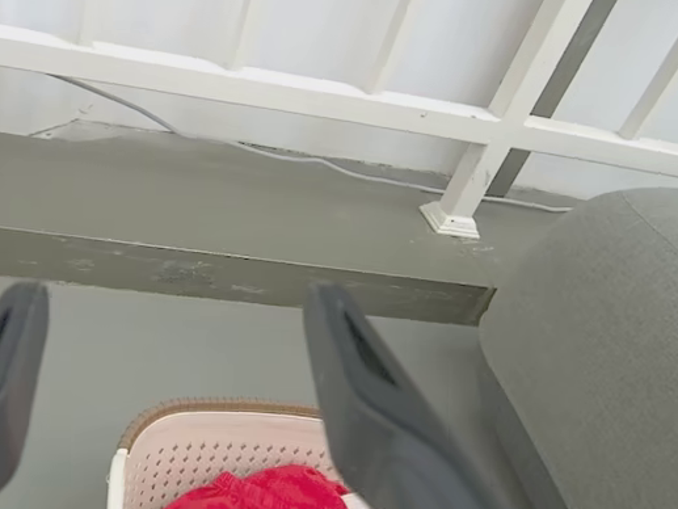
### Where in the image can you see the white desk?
Not in view.

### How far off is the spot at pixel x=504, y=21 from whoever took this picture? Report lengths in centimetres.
Roughly 115.3cm.

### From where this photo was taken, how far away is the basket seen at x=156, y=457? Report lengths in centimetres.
Roughly 51.4cm.

